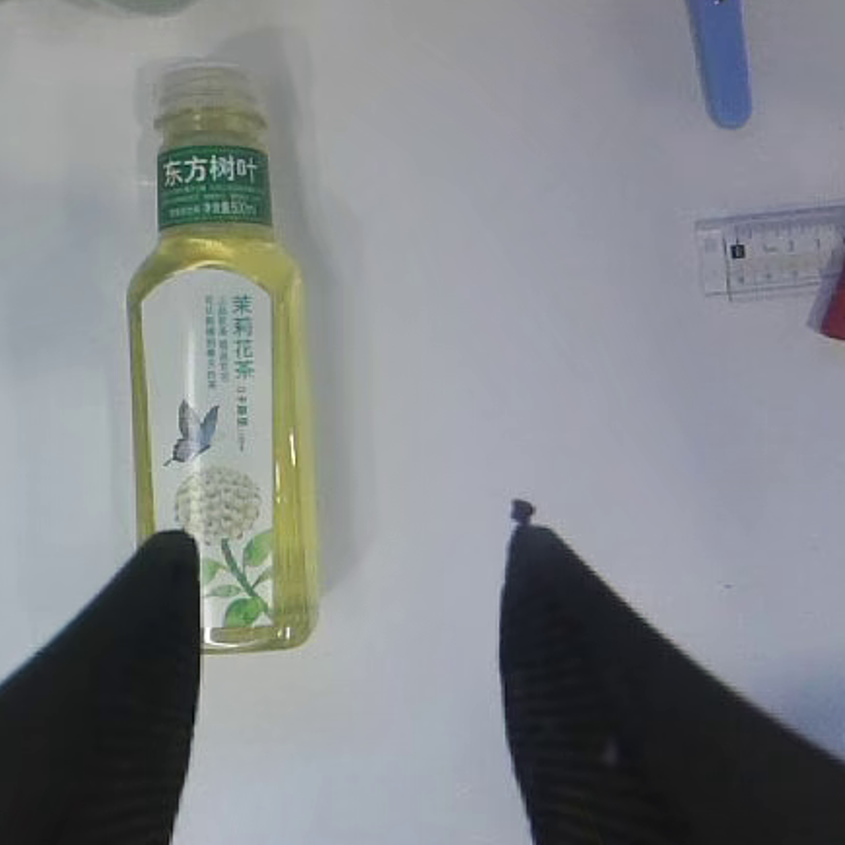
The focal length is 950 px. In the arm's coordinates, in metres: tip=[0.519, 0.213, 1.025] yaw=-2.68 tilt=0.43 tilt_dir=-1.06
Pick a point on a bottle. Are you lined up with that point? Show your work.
Bottle: at (218, 319)
Going straight down, the gripper lands at: (358, 467)
Error right in the image ≈ -0.047 m
Error up in the image ≈ 0.054 m
Image right, in the arm's axes = (cos(yaw), sin(yaw)) = (cos(-2.68), sin(-2.68)) = (-0.895, -0.445)
Image up, in the arm's axes = (-sin(yaw), cos(yaw)) = (0.445, -0.895)
Move = error right × image right + error up × image up = -0.047 × (-0.895, -0.445) + 0.054 × (0.445, -0.895) = (0.066, -0.027) m
New position = tip + move = (0.519, 0.213) + (0.066, -0.027) = (0.585, 0.186) m
Distance to move = √(0.066² + (-0.027)²) = 0.071 m
Lined up (within 0.02 m)? 0.071 ≥ 0.02, so no
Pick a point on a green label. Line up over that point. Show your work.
Green label: at (208, 183)
Going straight down, the gripper lands at: (358, 467)
Error right in the image ≈ -0.052 m
Error up in the image ≈ 0.102 m
Image right, in the arm's axes = (cos(yaw), sin(yaw)) = (cos(-2.68), sin(-2.68)) = (-0.895, -0.445)
Image up, in the arm's axes = (-sin(yaw), cos(yaw)) = (0.445, -0.895)
Move = error right × image right + error up × image up = -0.052 × (-0.895, -0.445) + 0.102 × (0.445, -0.895) = (0.092, -0.068) m
New position = tip + move = (0.519, 0.213) + (0.092, -0.068) = (0.611, 0.145) m
Distance to move = √(0.092² + (-0.068)²) = 0.114 m
Lined up to begin with (within 0.02 m)? 0.114 ≥ 0.02, so no
